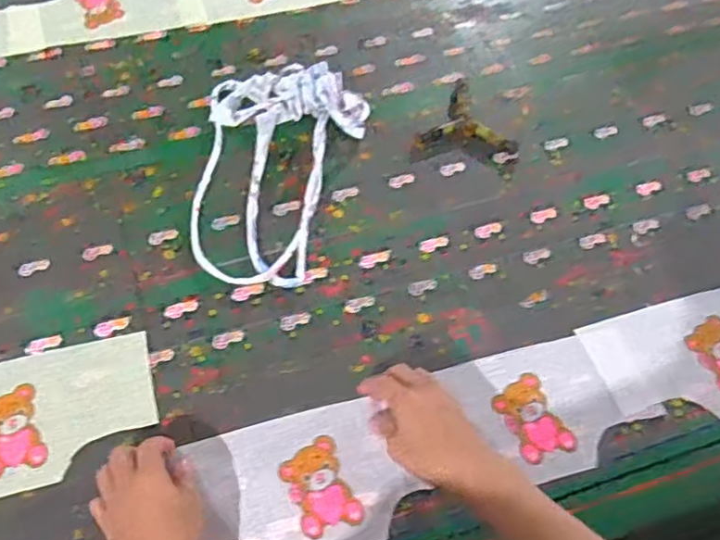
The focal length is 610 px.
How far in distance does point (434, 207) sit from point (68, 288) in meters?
0.444

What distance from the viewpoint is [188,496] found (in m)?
0.505

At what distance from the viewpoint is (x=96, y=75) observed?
819 mm

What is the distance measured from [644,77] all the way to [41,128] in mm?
836

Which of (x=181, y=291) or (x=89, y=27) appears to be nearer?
(x=181, y=291)

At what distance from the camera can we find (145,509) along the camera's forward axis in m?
0.478

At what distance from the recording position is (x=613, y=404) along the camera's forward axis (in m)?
0.664

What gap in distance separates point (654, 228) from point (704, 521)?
0.342 m

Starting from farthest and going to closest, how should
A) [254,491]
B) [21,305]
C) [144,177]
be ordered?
[144,177] → [21,305] → [254,491]

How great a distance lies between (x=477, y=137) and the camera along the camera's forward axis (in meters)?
0.837

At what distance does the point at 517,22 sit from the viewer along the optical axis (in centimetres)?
97.2

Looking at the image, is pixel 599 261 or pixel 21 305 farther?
pixel 599 261

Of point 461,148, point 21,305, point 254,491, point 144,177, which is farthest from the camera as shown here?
point 461,148

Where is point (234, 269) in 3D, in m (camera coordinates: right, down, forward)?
(-0.145, 0.000, 0.686)

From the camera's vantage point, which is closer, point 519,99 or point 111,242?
point 111,242

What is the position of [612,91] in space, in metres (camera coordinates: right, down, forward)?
(0.348, -0.248, 0.919)

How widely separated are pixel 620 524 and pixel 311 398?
31.9 cm

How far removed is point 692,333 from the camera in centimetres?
72.2

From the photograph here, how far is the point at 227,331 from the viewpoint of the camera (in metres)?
0.647

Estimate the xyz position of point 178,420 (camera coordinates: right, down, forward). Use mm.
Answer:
(-184, 152, 587)

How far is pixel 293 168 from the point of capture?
0.774 meters

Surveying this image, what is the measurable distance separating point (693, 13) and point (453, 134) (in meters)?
0.453

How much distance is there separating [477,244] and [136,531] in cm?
49.2
